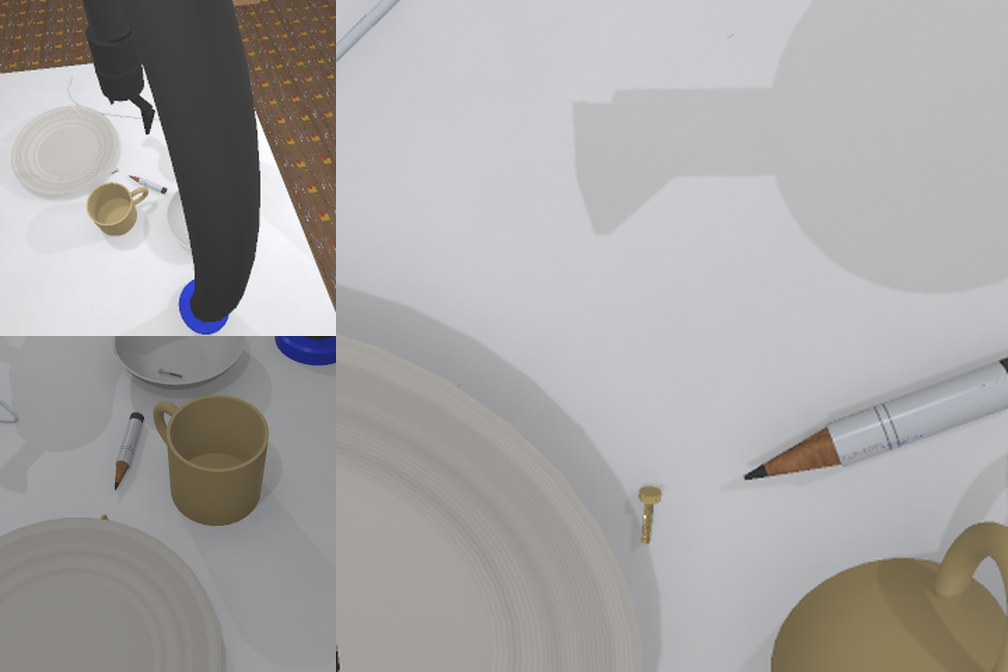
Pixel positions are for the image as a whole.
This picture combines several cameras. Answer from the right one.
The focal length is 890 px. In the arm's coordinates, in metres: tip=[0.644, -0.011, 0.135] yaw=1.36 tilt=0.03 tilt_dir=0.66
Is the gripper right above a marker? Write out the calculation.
Marker: at (913, 416)
Where the gripper would land: (668, 324)
Offset right in the image ≈ 0.073 m
Offset up in the image ≈ -0.025 m
Image right, in the arm's axes = (cos(yaw), sin(yaw)) = (cos(1.36), sin(1.36)) = (0.209, 0.978)
Image up, in the arm's axes = (-sin(yaw), cos(yaw)) = (-0.978, 0.209)
Move = offset right × image right + offset up × image up = 0.073 × (0.209, 0.978) + (-0.025) × (-0.978, 0.209) = (0.040, 0.066) m
New position = tip + move = (0.644, -0.011) + (0.040, 0.066) = (0.684, 0.055) m
Length of the move = √(0.040² + 0.066²) = 0.077 m
Lined up (within 0.02 m)? 0.077 ≥ 0.02, so no
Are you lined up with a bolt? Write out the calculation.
Bolt: at (648, 499)
Where the gripper would land: (668, 324)
Offset right in the image ≈ -0.007 m
Offset up in the image ≈ -0.056 m
Image right, in the arm's axes = (cos(yaw), sin(yaw)) = (cos(1.36), sin(1.36)) = (0.209, 0.978)
Image up, in the arm's axes = (-sin(yaw), cos(yaw)) = (-0.978, 0.209)
Move = offset right × image right + offset up × image up = -0.007 × (0.209, 0.978) + (-0.056) × (-0.978, 0.209) = (0.053, -0.019) m
New position = tip + move = (0.644, -0.011) + (0.053, -0.019) = (0.697, -0.030) m
Length of the move = √(0.053² + (-0.019)²) = 0.056 m
Lined up (within 0.02 m)? 0.056 ≥ 0.02, so no
